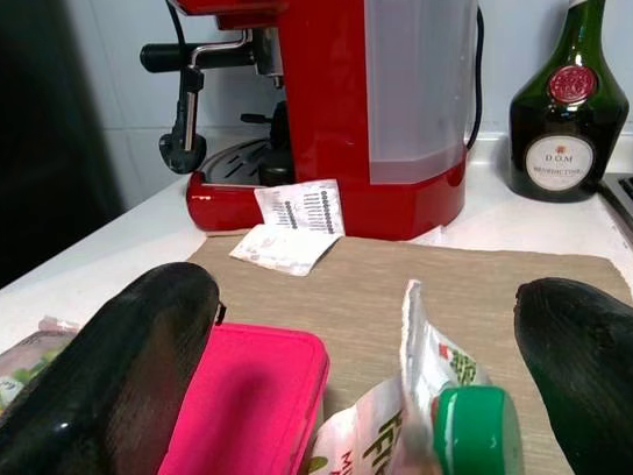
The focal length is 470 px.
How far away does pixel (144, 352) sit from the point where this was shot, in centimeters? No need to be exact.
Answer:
Pixel (144, 352) sits about 7 cm away.
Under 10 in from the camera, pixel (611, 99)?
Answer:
No
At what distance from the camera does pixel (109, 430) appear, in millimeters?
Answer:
Around 59 mm.
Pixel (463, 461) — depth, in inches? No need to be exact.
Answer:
Roughly 4 in from the viewpoint.
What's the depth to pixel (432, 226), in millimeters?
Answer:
I'd estimate 395 mm.
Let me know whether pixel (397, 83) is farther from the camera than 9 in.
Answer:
Yes
